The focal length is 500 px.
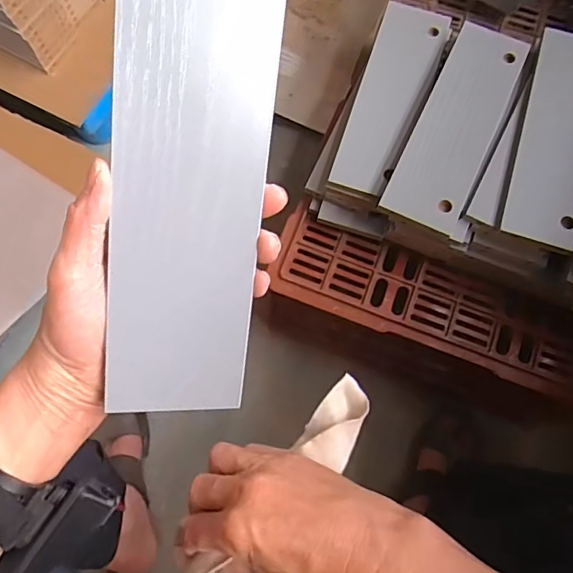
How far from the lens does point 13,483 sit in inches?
11.37

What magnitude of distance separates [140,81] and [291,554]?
0.902 ft

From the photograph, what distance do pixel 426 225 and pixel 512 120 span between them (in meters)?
0.16

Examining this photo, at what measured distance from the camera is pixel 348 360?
0.78 m

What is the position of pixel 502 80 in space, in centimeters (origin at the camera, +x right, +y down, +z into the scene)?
(24.1, -23.0, 56.2)

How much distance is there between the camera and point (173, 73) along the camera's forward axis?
25.2 centimetres

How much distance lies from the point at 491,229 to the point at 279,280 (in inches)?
9.55

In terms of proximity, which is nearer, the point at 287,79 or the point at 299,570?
the point at 299,570

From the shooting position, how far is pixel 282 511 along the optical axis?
30.8cm

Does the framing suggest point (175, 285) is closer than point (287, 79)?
Yes

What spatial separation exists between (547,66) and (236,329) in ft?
1.67

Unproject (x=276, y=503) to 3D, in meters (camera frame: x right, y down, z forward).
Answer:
(-0.006, 0.134, 0.311)

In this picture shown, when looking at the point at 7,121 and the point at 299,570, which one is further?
the point at 7,121

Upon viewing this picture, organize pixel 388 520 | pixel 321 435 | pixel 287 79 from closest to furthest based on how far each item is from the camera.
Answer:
pixel 388 520 < pixel 321 435 < pixel 287 79

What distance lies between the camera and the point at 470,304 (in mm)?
598

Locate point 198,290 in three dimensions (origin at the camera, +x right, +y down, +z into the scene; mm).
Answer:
(-51, 2, 295)

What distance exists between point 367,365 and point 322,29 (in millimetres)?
647

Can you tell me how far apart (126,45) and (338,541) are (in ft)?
0.95

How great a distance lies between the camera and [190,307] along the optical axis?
29.7 cm

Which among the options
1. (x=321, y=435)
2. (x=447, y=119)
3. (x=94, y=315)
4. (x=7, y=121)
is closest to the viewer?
(x=94, y=315)

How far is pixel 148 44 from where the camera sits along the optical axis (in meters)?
0.24

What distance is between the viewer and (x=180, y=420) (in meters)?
0.79

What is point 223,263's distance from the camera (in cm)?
29.1
